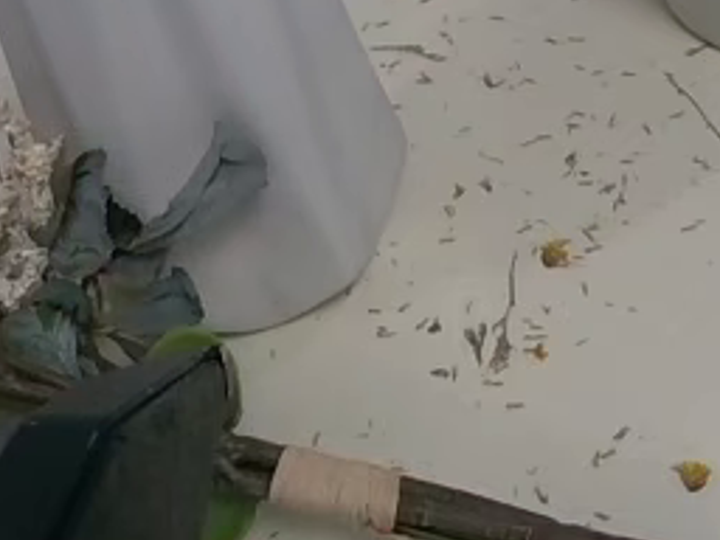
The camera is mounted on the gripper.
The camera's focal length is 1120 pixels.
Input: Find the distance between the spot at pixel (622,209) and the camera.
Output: Looks like 10.4 inches.
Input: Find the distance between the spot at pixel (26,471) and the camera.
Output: Looks like 3.0 inches.
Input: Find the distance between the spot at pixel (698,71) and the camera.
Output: Looks like 11.3 inches.
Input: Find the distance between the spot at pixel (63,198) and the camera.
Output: Looks like 8.8 inches.
